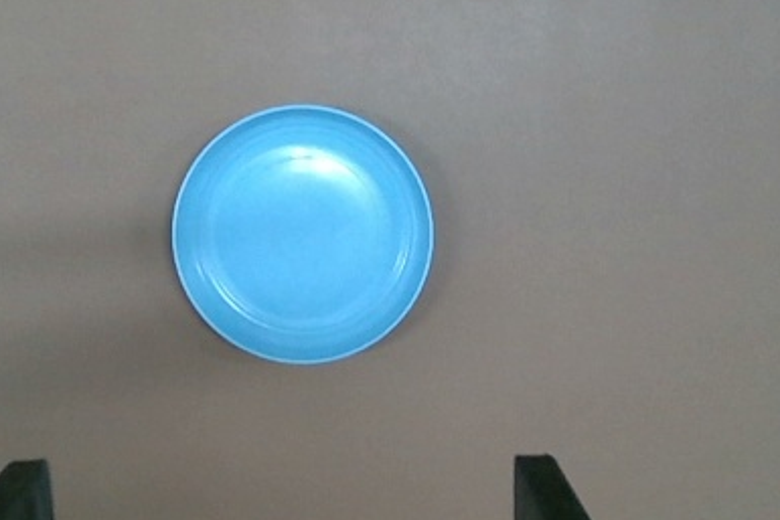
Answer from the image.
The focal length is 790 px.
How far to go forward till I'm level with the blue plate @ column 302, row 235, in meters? 0.444m
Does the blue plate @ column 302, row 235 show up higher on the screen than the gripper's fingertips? yes
